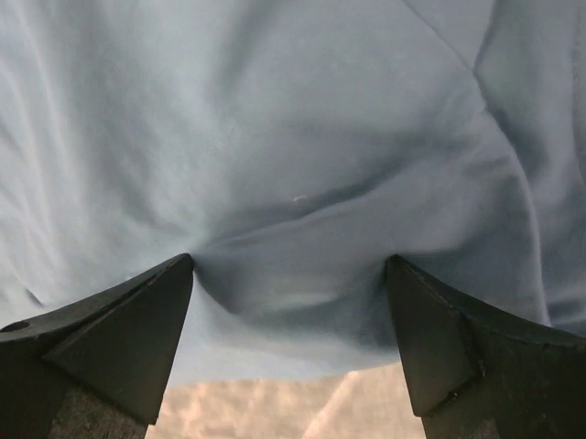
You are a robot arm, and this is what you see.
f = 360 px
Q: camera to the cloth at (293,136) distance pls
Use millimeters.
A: 130 mm, roughly.
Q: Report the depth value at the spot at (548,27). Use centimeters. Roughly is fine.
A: Depth: 10 cm.
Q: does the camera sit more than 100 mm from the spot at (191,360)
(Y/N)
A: Y.
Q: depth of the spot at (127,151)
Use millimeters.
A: The spot at (127,151) sits about 150 mm away.
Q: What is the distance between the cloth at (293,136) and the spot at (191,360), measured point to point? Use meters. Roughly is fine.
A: 0.14 m or so.
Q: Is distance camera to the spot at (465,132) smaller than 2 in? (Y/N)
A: N.
